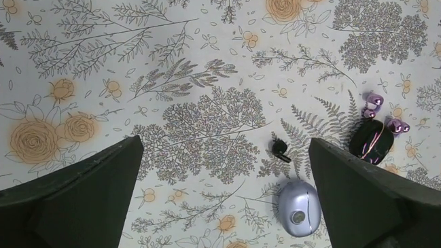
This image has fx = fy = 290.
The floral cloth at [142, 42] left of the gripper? yes
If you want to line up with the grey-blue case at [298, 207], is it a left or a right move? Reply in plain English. Measured against the claw, the grey-blue case at [298, 207] lies right.
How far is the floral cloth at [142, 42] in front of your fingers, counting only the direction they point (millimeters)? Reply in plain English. The approach depth from the fingertips to the floral cloth at [142, 42] is about 145 millimeters.
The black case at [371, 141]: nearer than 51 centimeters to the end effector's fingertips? yes
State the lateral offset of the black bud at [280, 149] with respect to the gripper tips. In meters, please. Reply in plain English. Relative to the jaws, the side-to-side position of the black bud at [280, 149] is 0.059 meters right.
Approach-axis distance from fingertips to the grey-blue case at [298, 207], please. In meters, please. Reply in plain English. Along the tool axis, the grey-blue case at [298, 207] sits beyond the tool tip by 0.038 meters.
